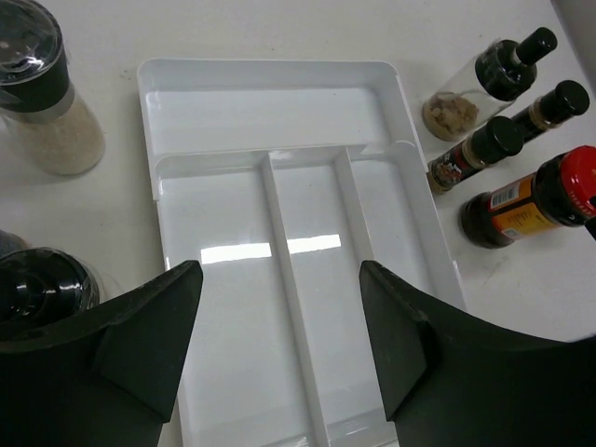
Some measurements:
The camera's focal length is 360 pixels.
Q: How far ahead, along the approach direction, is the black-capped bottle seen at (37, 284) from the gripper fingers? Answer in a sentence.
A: Projected onto the approach axis, the distance from the fingertips to the black-capped bottle seen at (37, 284) comes to 9mm.
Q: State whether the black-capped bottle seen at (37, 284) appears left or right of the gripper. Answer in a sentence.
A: Aligning the TCP with the black-capped bottle seen at (37, 284) requires a shift to the left.
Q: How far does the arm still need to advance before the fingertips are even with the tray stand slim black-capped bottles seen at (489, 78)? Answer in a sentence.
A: Measured along the approach axis, the fingertips are short of the tray stand slim black-capped bottles seen at (489, 78) by 261mm.
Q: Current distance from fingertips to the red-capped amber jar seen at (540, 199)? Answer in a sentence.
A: Right now, the red-capped amber jar seen at (540, 199) is 290mm from the gripper tips.
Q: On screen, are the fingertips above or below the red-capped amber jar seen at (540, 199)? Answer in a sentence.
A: The fingertips appear below the red-capped amber jar seen at (540, 199) in the image.
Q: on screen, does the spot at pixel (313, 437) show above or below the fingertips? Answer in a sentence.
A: The spot at pixel (313, 437) appears below the fingertips in the image.
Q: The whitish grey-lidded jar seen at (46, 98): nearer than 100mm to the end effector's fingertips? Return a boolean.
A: false
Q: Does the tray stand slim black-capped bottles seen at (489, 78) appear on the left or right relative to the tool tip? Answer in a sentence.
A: To bring the tool in line with the tray stand slim black-capped bottles seen at (489, 78), nudge it right.
